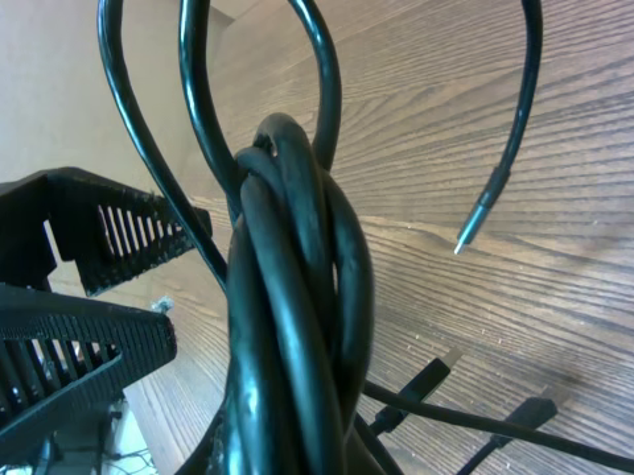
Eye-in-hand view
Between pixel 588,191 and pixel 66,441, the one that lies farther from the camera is pixel 66,441.
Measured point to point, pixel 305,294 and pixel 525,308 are 23.6 centimetres apart.
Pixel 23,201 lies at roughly 17.7 centimetres from the camera.
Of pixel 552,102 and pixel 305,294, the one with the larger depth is pixel 552,102.
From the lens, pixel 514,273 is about 27.5 centimetres away.
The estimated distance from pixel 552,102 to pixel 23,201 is 30.5 centimetres.
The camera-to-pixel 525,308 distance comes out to 26.4 centimetres.
